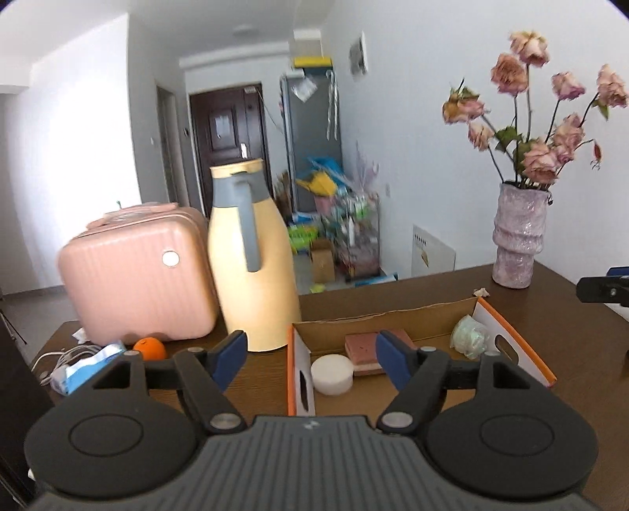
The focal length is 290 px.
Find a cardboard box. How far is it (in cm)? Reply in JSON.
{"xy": [508, 330], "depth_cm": 36.4}
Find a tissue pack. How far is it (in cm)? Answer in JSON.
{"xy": [89, 364], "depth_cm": 35.4}
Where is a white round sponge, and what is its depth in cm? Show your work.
Pixel: (332, 374)
Endpoints: (311, 375), (353, 375)
Size in the image = 353 − 311 = 42 px
True size ≈ 5.7 cm
Depth = focal length × true size ÷ size in the image = 290 × 5.7 ÷ 42 = 39.4 cm
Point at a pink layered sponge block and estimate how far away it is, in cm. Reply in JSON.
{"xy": [364, 352], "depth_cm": 41.8}
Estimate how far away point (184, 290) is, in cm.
47.1
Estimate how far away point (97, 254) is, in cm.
41.0
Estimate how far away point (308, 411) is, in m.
0.334
